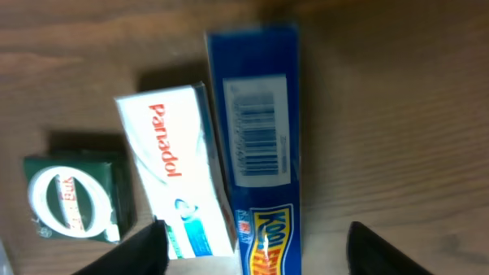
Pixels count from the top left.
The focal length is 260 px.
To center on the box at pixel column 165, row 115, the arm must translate left.
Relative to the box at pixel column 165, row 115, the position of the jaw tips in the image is lower.
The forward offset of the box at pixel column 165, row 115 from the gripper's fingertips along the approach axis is 7.8 centimeters.
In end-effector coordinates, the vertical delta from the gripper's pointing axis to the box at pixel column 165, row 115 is 2.2 centimeters up.
